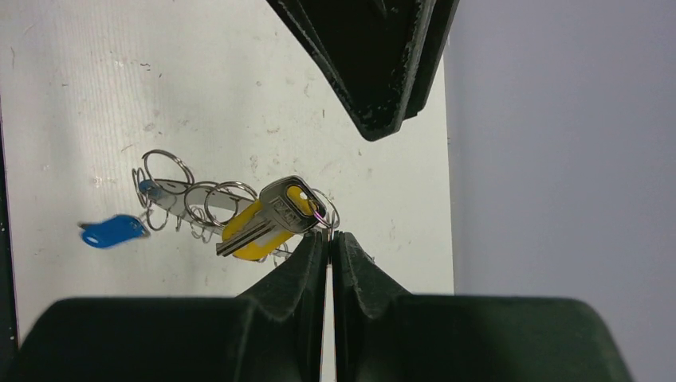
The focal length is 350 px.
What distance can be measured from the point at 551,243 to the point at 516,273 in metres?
0.094

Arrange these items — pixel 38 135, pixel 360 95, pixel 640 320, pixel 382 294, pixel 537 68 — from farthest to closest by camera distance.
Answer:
pixel 537 68, pixel 640 320, pixel 38 135, pixel 360 95, pixel 382 294

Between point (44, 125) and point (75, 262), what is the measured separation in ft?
0.399

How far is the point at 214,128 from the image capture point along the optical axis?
396 millimetres

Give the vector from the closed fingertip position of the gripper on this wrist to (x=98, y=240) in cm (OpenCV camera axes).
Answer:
(-21.6, 2.8, 16.7)

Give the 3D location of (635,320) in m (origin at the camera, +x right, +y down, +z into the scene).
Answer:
(0.492, 0.213, 0.560)

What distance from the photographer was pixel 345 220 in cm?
53.7

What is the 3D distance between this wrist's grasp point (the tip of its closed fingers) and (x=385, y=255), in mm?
469

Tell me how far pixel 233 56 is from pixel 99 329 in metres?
0.431

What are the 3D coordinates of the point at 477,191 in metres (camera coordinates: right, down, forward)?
(0.309, 0.002, 0.755)

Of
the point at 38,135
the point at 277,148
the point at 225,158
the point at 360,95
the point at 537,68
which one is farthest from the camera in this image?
the point at 537,68

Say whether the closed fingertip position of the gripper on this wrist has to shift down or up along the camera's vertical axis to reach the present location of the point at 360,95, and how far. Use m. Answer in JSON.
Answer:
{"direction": "up", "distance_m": 0.047}

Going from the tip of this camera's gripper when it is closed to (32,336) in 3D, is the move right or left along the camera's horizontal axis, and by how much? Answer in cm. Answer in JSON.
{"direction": "left", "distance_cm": 2.4}

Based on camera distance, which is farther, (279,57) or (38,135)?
(279,57)

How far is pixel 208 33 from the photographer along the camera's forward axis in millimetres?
392

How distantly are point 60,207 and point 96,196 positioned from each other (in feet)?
0.093

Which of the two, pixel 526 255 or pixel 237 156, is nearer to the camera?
pixel 237 156

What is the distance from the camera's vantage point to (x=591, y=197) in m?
0.597

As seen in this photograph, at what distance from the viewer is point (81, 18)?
12.25 inches

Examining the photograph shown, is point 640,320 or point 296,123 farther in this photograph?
point 640,320

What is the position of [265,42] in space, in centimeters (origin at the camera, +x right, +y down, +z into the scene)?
(-9.0, -19.1, 44.5)

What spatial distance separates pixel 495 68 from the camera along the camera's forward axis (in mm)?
712

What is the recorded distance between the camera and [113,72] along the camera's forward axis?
328 millimetres

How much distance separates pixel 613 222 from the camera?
57.5 cm

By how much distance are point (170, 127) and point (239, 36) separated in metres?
0.146

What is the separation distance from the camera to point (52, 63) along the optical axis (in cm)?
29.6

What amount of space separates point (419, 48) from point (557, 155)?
0.661m
